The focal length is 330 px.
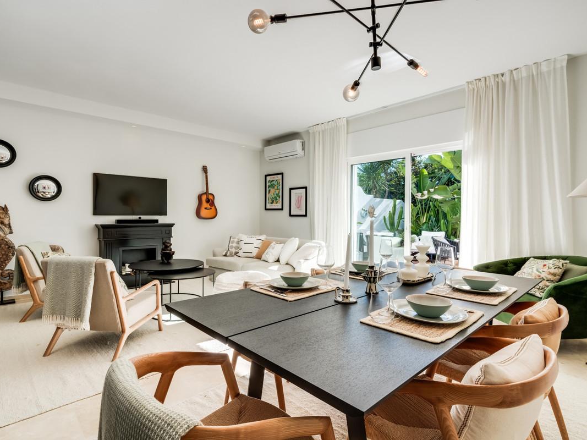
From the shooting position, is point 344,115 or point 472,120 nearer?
point 472,120

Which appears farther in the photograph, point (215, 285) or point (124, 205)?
point (124, 205)

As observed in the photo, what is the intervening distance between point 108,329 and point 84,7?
2.40m

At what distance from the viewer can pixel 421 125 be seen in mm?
4253

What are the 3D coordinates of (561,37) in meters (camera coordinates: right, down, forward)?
(2.29, -1.56, 2.83)

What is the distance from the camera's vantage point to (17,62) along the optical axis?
126 inches

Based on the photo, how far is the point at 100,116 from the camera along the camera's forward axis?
172 inches

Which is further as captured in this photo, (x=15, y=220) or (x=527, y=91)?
(x=15, y=220)

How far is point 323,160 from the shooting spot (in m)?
5.40

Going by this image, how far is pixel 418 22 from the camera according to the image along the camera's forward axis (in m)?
2.56

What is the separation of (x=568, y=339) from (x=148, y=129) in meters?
5.67

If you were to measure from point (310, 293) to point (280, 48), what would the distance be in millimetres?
2328

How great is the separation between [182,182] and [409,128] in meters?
3.70

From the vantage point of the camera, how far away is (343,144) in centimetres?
508

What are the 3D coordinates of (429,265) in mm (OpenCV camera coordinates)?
(830, 278, 2009)

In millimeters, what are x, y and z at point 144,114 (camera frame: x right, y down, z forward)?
(-2216, -1569, 4792)

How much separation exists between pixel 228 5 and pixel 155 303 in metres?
2.45

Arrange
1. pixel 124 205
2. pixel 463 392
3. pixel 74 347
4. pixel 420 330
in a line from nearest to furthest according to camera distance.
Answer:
pixel 463 392 → pixel 420 330 → pixel 74 347 → pixel 124 205

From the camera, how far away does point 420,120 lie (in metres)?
4.26

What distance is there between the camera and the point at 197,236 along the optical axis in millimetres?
5733

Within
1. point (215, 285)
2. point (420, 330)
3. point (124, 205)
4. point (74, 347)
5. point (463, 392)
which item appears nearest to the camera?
point (463, 392)

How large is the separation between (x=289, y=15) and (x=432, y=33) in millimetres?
1204

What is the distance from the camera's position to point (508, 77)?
3.46 m
